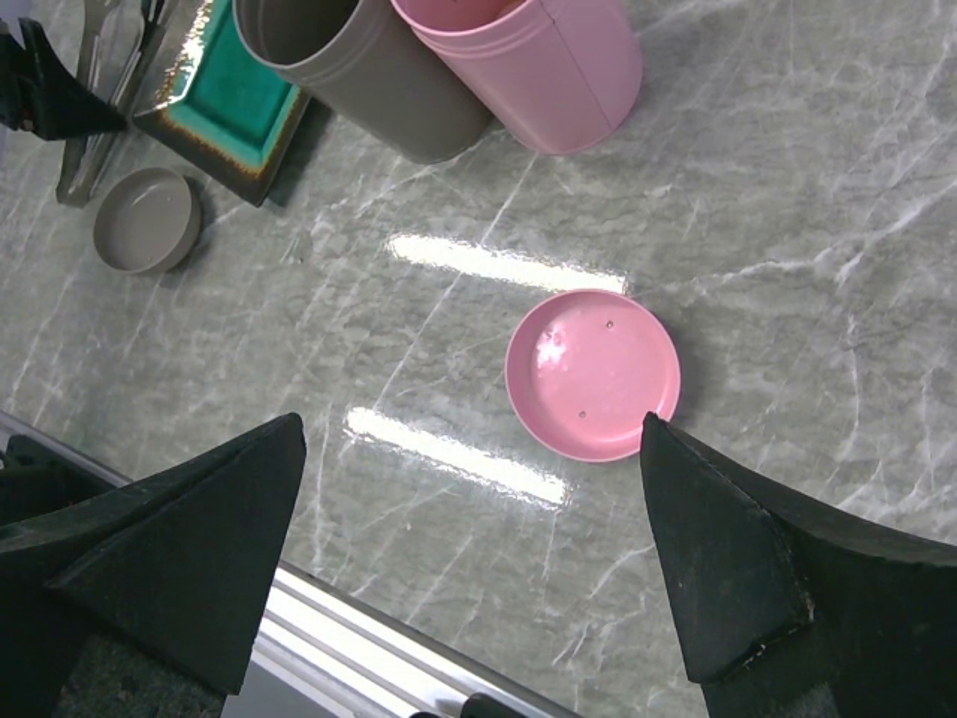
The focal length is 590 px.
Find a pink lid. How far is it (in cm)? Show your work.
Position in the image: (591, 376)
Opposite edges: (530, 433), (653, 315)
Span in pixels = √((653 - 530)² + (433 - 315)²) = 170 px
Real span ≈ 11.1 cm
Distance = focal length × real span / span in pixels = 590 × 11.1 / 170 = 38.5 cm
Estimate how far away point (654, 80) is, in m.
0.40
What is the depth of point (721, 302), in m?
0.37
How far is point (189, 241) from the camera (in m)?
0.55
